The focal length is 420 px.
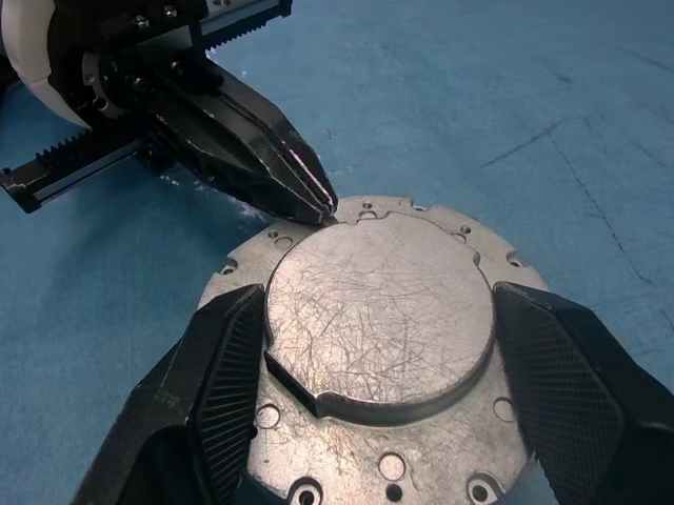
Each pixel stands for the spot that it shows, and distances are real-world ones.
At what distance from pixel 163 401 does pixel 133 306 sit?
0.307 feet

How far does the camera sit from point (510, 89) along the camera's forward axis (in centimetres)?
21.6

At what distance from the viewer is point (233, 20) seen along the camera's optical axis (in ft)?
0.49

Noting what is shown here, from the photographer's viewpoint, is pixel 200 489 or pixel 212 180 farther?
pixel 212 180

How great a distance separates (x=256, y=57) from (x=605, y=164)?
192 mm

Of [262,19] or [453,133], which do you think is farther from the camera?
[453,133]

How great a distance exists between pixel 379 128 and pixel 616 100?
0.12 metres

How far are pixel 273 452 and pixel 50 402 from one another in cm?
8.7

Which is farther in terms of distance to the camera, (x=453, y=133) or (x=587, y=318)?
(x=453, y=133)

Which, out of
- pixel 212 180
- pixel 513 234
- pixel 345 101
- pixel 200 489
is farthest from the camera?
pixel 345 101

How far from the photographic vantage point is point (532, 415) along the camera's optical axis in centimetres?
8.2

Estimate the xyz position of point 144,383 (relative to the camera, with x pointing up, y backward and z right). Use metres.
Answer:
(-0.021, -0.067, -0.031)

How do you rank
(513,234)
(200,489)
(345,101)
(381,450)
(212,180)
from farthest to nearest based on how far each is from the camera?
1. (345,101)
2. (513,234)
3. (212,180)
4. (381,450)
5. (200,489)

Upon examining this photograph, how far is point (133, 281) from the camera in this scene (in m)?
0.15

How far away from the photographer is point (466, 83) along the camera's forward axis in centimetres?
22.0

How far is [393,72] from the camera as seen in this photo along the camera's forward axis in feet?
0.75

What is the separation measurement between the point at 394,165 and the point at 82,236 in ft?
0.44

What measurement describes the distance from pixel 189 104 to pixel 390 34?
0.556 feet

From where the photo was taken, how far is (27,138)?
0.20 m

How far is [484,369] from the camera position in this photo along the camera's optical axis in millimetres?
94

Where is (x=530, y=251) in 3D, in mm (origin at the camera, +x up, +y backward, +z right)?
(1, -165, 78)

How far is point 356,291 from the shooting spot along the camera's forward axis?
0.341 feet

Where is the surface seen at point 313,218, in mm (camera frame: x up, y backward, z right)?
(10, -120, -6)
